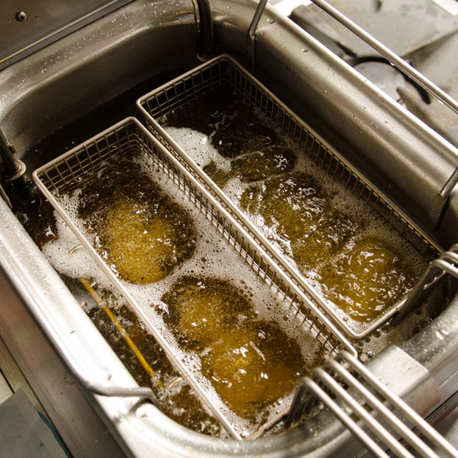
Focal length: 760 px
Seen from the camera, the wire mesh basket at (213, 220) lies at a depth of 656 millimeters.
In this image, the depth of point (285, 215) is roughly 664 millimeters.
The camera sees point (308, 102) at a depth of 662 millimeters.
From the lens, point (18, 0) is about 597 millimeters away.
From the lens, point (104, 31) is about 655 millimeters away.
